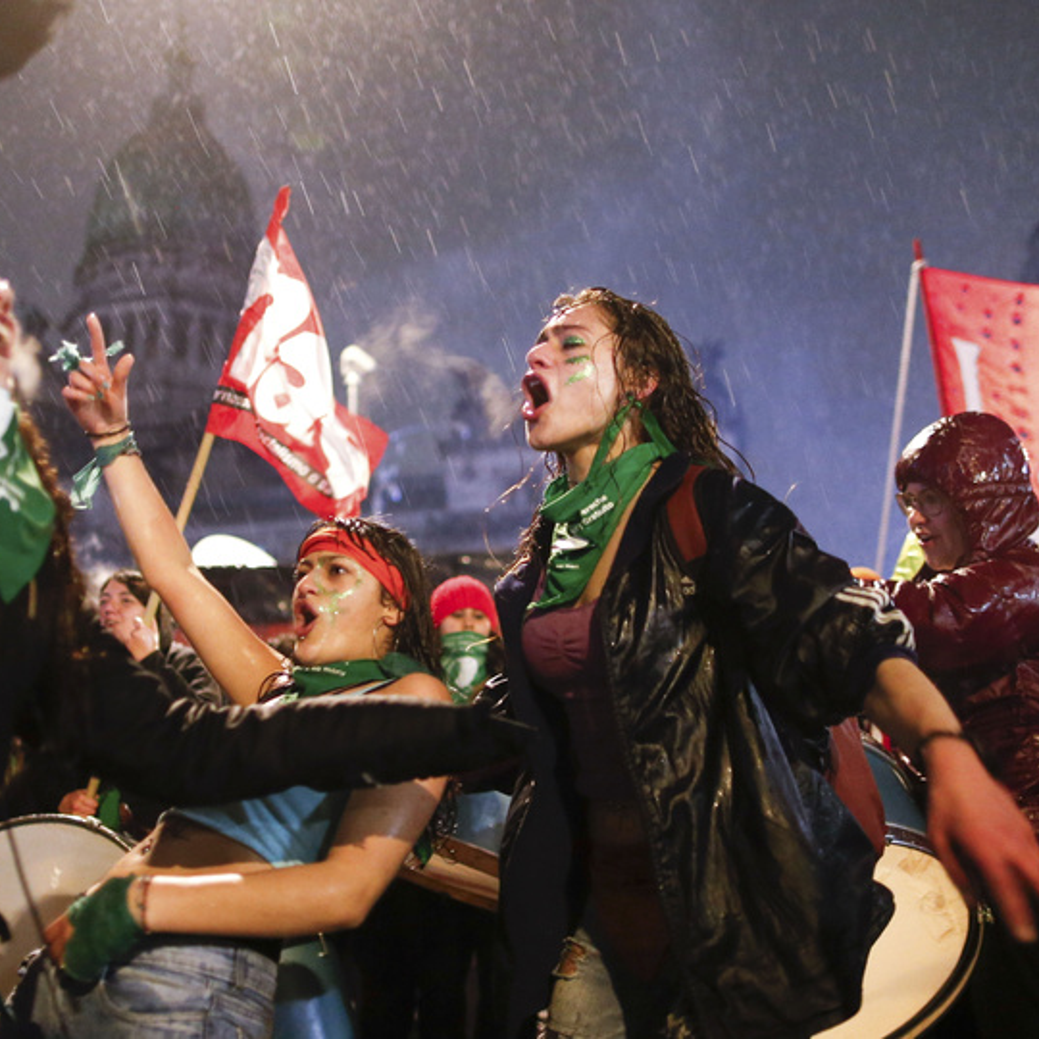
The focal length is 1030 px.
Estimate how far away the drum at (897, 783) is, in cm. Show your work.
Endpoints: (865, 743), (925, 835)
Real size: about 38.2 cm
Size in pixels = sqrt((925 - 865)^2 + (835 - 743)^2) = 110 px
Distance = focal length * real size / size in pixels = 1030 * 38.2 / 110 = 357.7 cm
